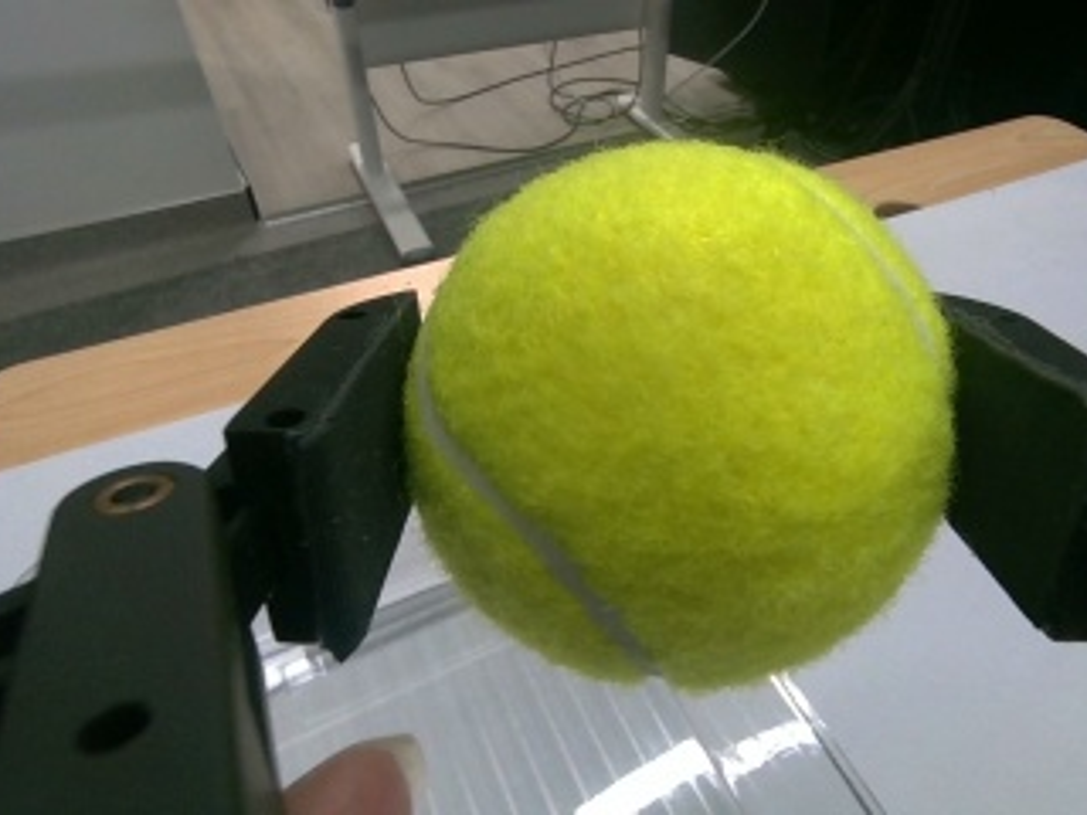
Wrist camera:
(1) will need to grip the tennis ball, how wide is it
Answer in a sentence.
Solution: To fit around the tennis ball, the fingers should spread 68 mm.
(2) How far does the tennis ball lie from the point of view of this shot? Answer in a sentence.
Solution: The camera is separated from the tennis ball by 80 mm.
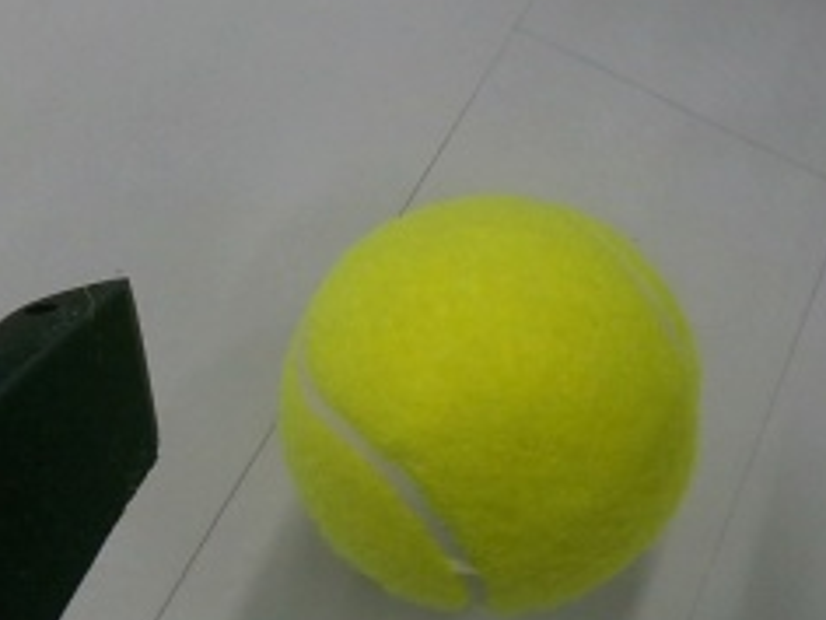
(3) How far does the tennis ball lie from the point of view of this shot? Answer in a sentence.
Solution: The camera is separated from the tennis ball by 94 mm.
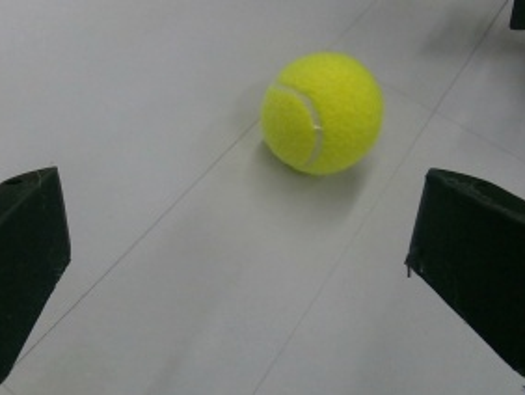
(4) How far does the tennis ball lie from the point of view of this shot? Answer in a sentence.
Solution: The camera is separated from the tennis ball by 200 mm.
